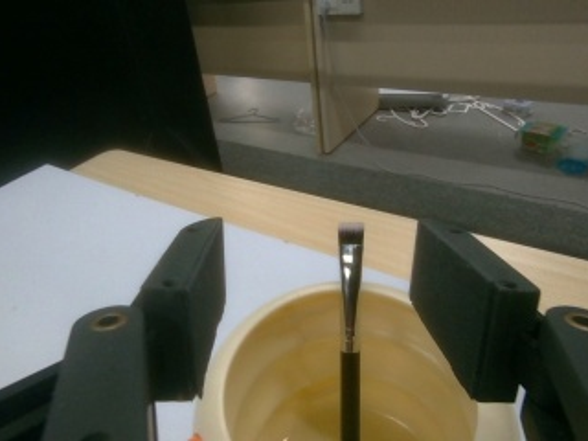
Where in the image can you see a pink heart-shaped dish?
not visible
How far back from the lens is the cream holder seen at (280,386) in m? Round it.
0.2
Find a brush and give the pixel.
(350,304)
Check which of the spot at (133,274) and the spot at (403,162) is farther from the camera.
spot at (403,162)
